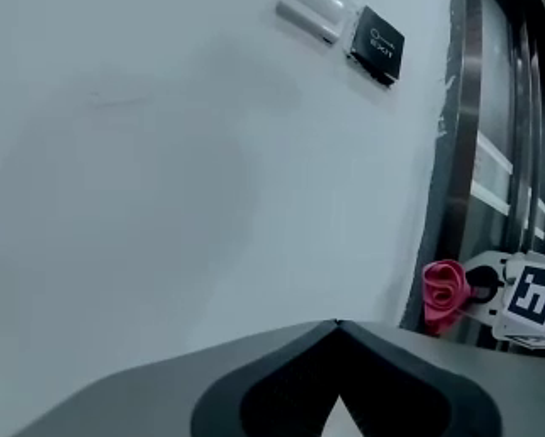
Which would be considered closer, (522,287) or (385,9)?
(522,287)

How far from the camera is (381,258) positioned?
0.33m

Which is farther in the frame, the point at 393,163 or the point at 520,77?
the point at 520,77

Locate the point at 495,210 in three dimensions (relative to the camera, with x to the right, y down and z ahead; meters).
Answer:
(0.803, -0.004, 0.715)

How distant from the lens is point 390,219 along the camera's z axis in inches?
12.75

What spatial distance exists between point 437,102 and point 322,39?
238mm

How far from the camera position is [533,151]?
2.699 feet

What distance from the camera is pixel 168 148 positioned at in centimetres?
22.1

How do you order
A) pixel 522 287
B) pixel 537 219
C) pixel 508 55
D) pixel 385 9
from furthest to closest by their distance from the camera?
pixel 537 219, pixel 508 55, pixel 385 9, pixel 522 287

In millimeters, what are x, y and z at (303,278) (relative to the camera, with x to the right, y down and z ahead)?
(33, 67, 284)

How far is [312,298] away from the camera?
291 millimetres

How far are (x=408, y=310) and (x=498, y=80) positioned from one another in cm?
107.7

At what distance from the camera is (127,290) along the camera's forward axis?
0.22 m

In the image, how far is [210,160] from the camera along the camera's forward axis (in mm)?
235

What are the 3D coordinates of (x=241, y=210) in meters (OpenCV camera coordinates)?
(-0.030, -0.007, 0.251)

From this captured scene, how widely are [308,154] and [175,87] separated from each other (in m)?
0.15

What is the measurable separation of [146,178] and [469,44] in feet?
1.83

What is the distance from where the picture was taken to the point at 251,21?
0.23m

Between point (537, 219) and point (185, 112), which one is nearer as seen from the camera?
point (185, 112)

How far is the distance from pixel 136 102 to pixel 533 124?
1606 millimetres

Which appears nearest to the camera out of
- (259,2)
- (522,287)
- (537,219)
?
(522,287)

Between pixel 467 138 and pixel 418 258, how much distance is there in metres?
0.22

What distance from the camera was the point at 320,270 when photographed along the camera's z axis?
29.1 centimetres
